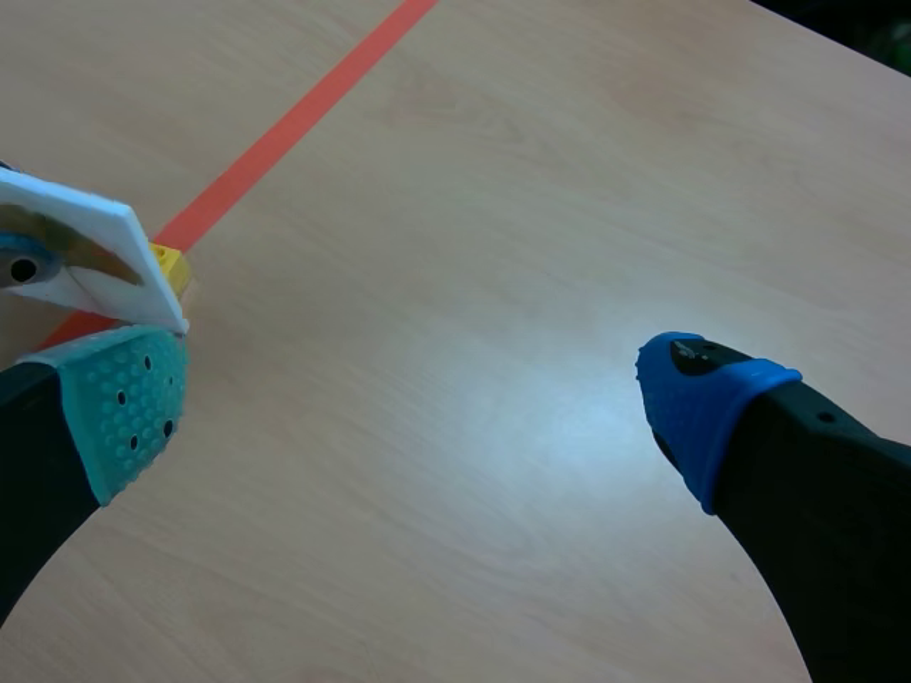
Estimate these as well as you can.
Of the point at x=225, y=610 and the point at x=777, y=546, the point at x=777, y=546 is higher.
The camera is 0.285 metres above the work surface.
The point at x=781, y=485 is 0.214 metres above the work surface.
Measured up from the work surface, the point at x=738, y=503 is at 0.202 metres.
